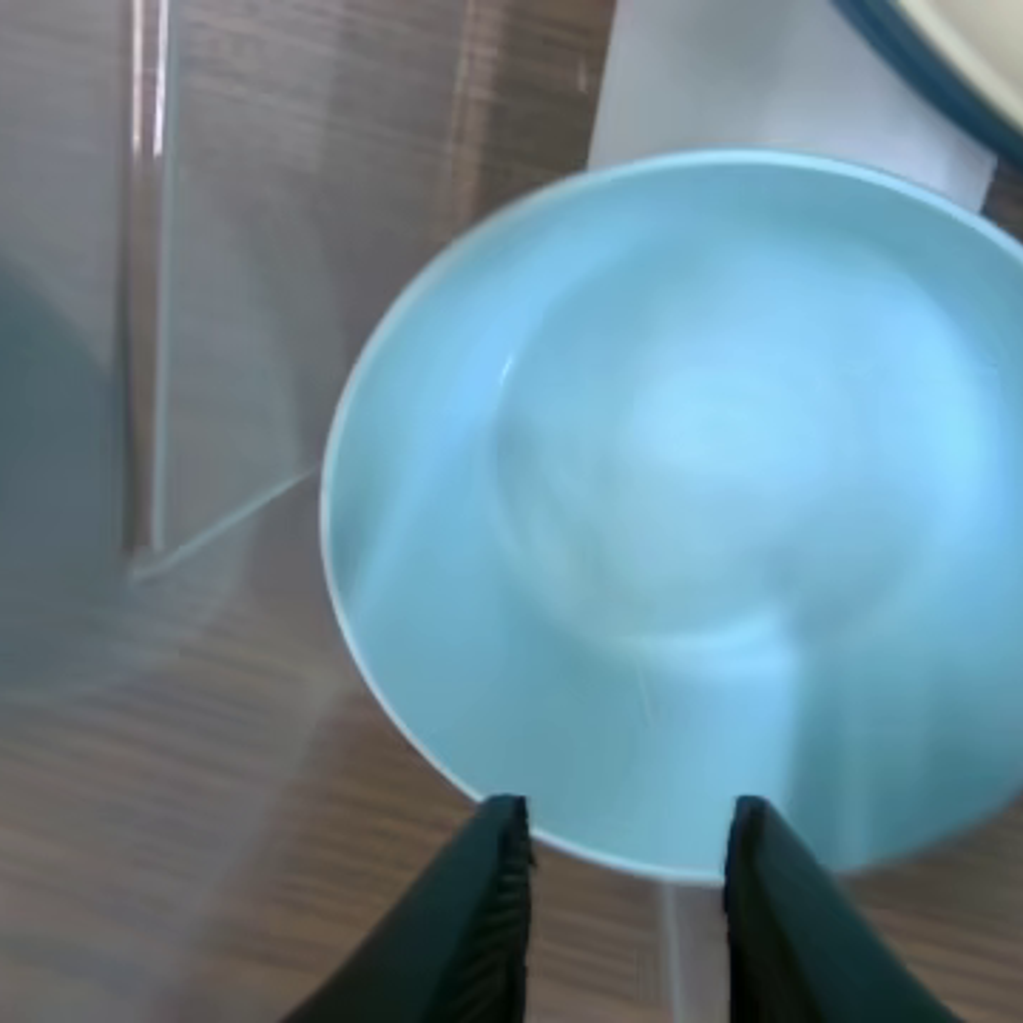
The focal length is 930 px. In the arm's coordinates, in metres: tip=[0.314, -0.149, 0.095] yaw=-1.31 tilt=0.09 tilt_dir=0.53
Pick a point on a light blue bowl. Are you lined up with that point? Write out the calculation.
Light blue bowl: pixel (743, 478)
Going straight down, the gripper lands at: (645, 506)
Error right in the picture ≈ 0.019 m
Error up in the picture ≈ 0.005 m
Picture right, in the arm's axes = (cos(yaw), sin(yaw)) = (cos(-1.31), sin(-1.31)) = (0.258, -0.966)
Picture up, in the arm's axes = (-sin(yaw), cos(yaw)) = (0.966, 0.258)
Move = error right × picture right + error up × picture up = 0.019 × (0.258, -0.966) + 0.005 × (0.966, 0.258) = (0.010, -0.017) m
New position = tip + move = (0.314, -0.149) + (0.010, -0.017) = (0.324, -0.166) m
Distance to move = √(0.010² + (-0.017)²) = 0.01972 m
Lined up (within 0.02 m)? 0.01972 < 0.02, so yes
